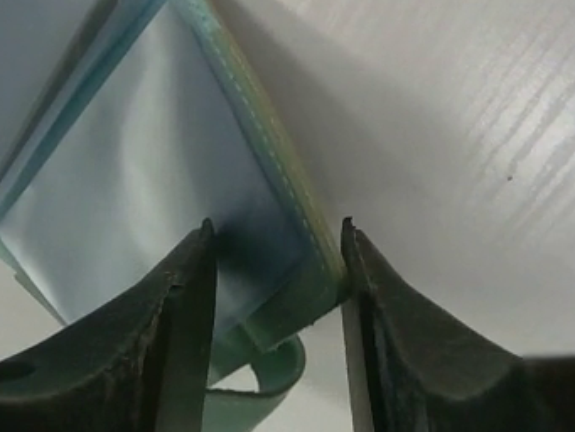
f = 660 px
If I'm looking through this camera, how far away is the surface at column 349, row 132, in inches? It's roughly 6.0 inches from the lens.
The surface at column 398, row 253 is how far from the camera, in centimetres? Close to 16.9 centimetres.
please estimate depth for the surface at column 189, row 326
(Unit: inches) Depth: 4.3 inches.
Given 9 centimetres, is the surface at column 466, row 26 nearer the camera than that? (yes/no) no
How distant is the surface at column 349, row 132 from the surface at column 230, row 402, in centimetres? Just about 7.4 centimetres.
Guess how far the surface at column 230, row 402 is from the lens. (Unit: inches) That's 6.7 inches.
